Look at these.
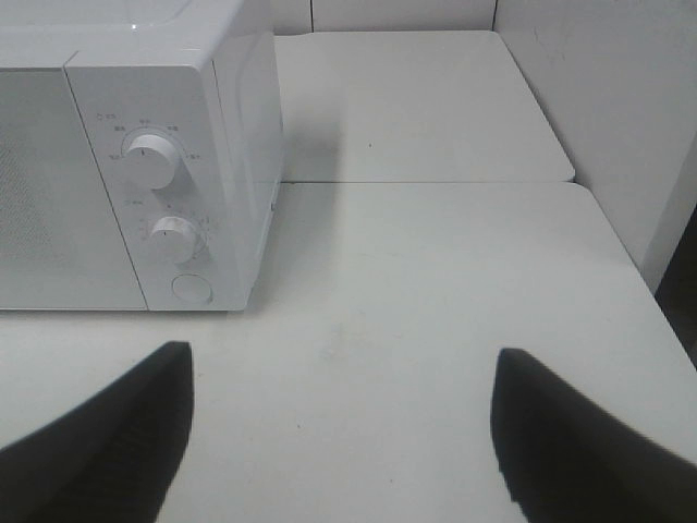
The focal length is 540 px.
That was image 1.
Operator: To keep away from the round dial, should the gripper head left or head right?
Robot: right
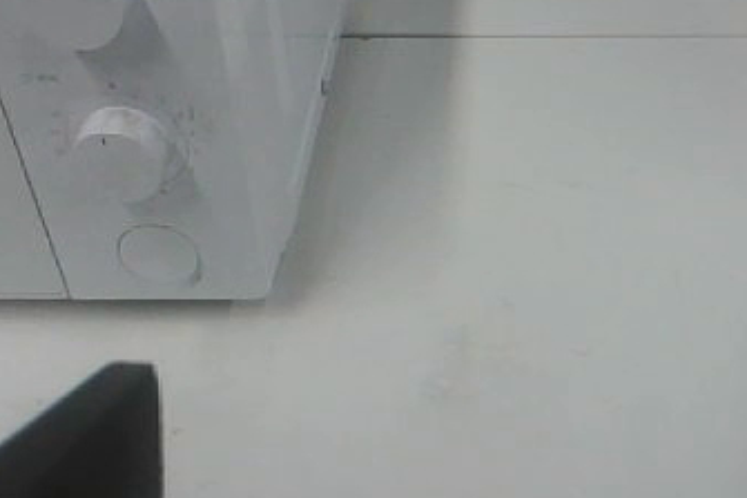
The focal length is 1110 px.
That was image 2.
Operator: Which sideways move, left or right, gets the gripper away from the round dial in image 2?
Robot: right
